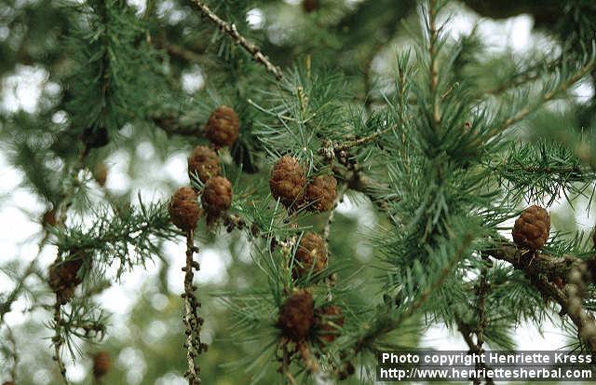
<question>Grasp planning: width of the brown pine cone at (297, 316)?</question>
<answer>About 0.017 metres, judging by the image.</answer>
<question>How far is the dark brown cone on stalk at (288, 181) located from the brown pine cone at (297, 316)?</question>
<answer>I get 0.084 metres.</answer>
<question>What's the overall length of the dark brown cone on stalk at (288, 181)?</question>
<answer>0.029 metres.</answer>
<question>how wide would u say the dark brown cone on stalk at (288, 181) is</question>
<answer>It measures about 0.020 metres.</answer>
